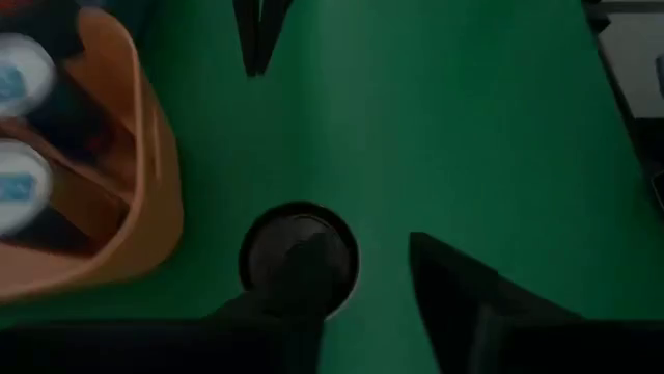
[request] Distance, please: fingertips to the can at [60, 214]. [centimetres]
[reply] roughly 17.7 cm
